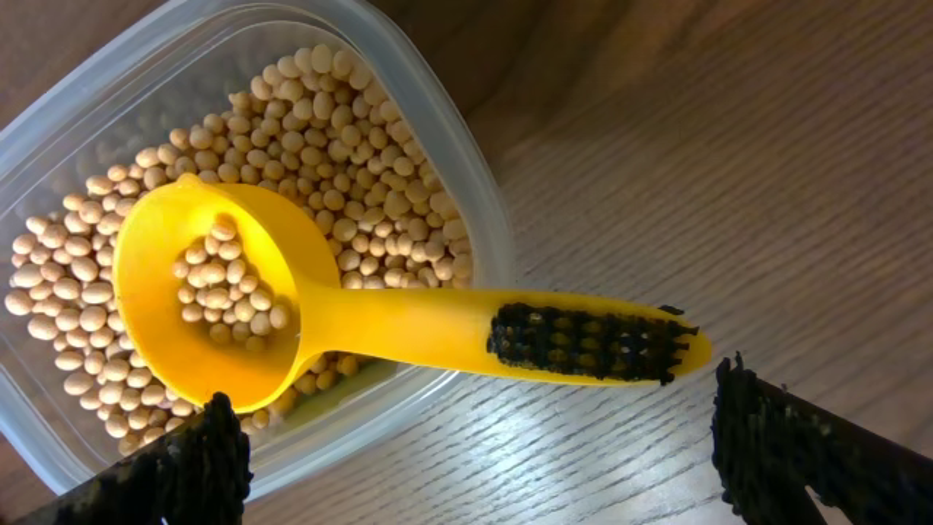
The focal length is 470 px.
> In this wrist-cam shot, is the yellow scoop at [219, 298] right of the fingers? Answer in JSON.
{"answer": false}
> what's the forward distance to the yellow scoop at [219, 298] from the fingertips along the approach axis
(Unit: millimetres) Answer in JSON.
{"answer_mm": 62}
